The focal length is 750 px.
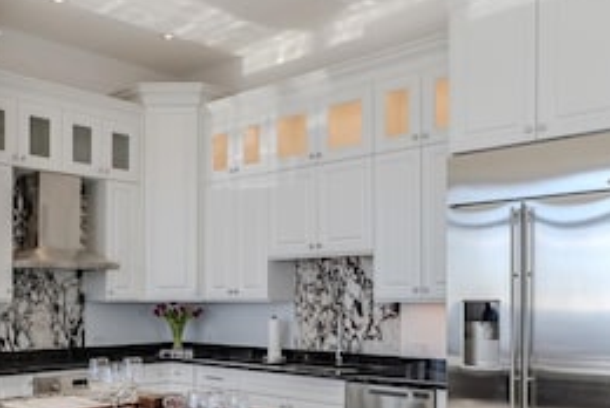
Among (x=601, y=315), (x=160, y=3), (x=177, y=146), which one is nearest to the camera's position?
(x=601, y=315)

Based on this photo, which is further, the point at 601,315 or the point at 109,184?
the point at 109,184

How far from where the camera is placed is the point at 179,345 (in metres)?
5.71

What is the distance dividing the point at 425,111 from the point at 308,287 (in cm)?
161

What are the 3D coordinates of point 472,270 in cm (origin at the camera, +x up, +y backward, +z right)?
(-33, -364, 79)

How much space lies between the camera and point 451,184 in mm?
3751

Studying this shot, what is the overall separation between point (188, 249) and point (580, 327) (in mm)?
2999

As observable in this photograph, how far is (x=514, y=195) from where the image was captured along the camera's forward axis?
353cm

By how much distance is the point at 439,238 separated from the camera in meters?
4.36

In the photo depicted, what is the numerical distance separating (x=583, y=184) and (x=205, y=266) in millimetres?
2964

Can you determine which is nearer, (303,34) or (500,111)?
(500,111)

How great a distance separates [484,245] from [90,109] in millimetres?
2972

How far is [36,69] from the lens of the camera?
17.5 ft

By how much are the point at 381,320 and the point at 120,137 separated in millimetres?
2282

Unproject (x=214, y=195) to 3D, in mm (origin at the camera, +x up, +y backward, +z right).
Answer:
(47, -5549, -678)

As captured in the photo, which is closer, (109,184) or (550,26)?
(550,26)

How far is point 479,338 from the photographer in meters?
3.53

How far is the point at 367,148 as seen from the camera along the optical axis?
4.73 meters

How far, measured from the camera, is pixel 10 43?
17.0ft

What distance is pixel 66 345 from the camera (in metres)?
5.24

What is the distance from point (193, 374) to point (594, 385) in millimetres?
2803

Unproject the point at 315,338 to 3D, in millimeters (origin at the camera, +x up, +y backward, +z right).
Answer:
(-982, -5342, 70)

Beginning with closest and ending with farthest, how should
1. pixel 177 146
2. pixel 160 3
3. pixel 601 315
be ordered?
1. pixel 601 315
2. pixel 160 3
3. pixel 177 146
